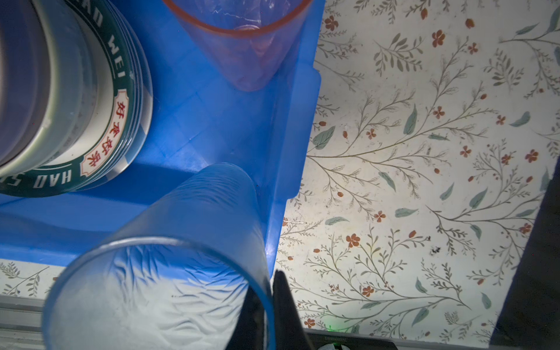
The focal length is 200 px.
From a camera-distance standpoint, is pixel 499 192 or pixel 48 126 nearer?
pixel 48 126

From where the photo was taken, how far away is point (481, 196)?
0.263 metres

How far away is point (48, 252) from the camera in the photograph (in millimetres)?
144

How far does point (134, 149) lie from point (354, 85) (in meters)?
0.257

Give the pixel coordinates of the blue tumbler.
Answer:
(187, 242)

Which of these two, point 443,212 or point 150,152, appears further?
point 443,212

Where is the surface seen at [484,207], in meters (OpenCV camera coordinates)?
(0.293, 0.048, 0.266)

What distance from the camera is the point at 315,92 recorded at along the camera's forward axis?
0.138m

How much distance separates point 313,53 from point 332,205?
6.93 inches

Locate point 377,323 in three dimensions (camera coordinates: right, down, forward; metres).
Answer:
(0.158, 0.210, 0.288)

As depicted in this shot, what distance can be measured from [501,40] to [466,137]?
10.8 centimetres

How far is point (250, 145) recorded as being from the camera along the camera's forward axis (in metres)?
0.232

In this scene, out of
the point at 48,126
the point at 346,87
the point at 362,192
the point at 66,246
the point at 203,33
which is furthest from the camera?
the point at 362,192

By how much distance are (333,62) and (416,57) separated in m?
0.099

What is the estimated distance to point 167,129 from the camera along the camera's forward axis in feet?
0.735

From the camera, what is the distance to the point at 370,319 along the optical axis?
0.938 ft

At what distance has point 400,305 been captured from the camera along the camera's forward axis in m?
0.285

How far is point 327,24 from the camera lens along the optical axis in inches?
8.66
